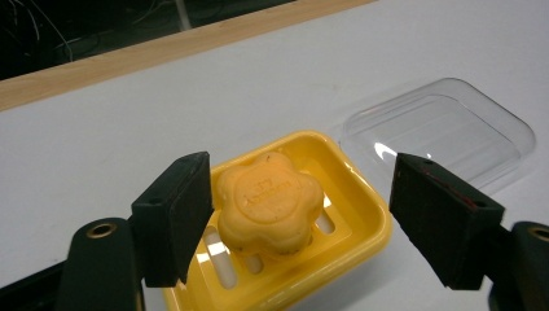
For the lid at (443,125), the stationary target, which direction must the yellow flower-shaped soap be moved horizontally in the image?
right
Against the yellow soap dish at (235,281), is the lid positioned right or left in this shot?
right
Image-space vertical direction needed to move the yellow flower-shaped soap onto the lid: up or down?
up
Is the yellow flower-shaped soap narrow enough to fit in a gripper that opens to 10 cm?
yes
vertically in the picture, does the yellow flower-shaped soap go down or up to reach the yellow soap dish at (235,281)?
down
